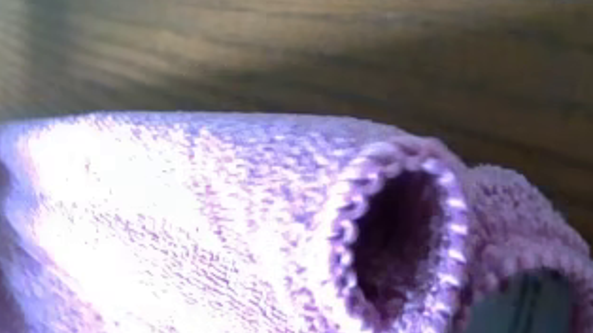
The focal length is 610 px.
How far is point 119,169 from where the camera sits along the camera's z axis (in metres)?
0.161

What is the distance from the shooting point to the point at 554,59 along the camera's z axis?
8.8 cm

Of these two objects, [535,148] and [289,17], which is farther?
[289,17]

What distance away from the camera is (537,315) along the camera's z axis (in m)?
0.086

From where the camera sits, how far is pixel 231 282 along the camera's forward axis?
13.3 centimetres

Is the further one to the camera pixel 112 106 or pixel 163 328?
pixel 112 106

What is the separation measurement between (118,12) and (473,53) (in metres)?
0.137

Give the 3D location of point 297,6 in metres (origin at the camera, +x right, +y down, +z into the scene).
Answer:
(0.001, -0.035, 0.134)

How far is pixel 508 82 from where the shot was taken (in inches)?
3.70

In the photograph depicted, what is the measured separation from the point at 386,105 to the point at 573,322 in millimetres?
52

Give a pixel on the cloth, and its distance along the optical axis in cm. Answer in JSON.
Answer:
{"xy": [161, 258], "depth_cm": 15.4}

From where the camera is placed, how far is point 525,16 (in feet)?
0.300

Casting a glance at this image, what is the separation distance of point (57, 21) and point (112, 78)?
53mm

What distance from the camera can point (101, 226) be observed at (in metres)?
0.177

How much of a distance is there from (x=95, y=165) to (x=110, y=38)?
55 millimetres

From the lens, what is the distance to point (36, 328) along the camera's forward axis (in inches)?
9.10

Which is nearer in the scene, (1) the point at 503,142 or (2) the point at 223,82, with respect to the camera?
(1) the point at 503,142

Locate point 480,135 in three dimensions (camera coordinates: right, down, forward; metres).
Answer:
(0.031, -0.005, 0.099)
